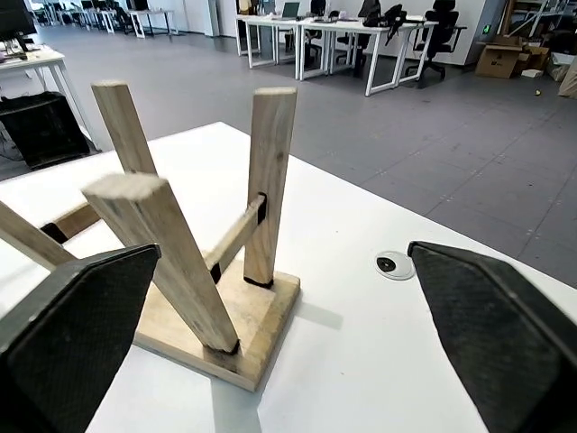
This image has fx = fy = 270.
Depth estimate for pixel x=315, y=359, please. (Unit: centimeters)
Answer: The camera is 29.2 cm from pixel x=315, y=359.
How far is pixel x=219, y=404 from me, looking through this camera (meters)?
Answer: The depth is 0.260 m.
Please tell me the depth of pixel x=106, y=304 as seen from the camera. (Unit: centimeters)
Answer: Roughly 7.1 cm.
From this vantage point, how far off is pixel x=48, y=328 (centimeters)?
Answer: Estimated at 5.3 cm.
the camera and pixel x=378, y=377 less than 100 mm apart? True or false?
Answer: false
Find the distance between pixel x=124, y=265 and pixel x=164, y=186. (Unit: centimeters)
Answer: Best guess: 4.6 cm.
